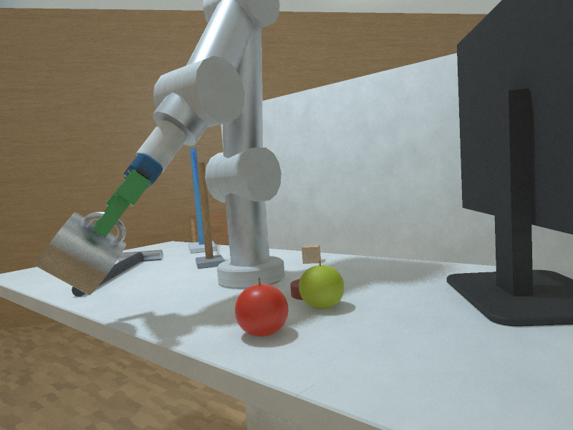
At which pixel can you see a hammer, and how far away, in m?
(127, 264), 0.955 m

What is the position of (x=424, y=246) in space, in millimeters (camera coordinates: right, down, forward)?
(380, 86, 1134)

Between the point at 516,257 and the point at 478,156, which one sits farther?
the point at 478,156

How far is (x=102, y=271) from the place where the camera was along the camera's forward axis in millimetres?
525

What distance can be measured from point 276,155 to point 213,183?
2.331 feet

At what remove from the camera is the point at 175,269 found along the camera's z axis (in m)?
0.946

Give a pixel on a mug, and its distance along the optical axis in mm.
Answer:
(82, 252), 516 mm

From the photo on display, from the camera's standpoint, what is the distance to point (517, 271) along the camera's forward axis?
1.794 feet

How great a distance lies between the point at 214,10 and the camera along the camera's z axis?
29.46 inches

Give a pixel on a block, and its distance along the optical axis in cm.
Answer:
(311, 254), 89.6 cm

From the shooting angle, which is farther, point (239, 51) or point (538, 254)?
point (538, 254)

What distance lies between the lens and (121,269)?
920 millimetres

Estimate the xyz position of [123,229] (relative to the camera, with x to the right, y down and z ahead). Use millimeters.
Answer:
(-211, 19, 532)

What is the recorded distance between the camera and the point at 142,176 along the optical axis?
531mm

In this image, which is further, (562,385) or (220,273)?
(220,273)

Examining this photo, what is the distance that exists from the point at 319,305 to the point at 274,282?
0.185 m

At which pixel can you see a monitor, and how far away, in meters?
[521, 153], 0.532 meters

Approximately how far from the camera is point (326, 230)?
4.407ft

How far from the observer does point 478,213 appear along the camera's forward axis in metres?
1.033

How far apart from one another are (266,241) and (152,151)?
0.281m

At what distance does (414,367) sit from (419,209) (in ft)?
2.595
